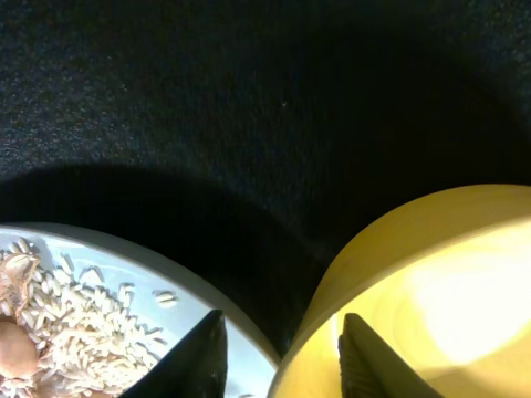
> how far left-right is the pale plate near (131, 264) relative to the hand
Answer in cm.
5 cm left to line up with the pale plate near (131, 264).
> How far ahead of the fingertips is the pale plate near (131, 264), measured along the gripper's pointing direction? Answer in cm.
About 2 cm, forward only.
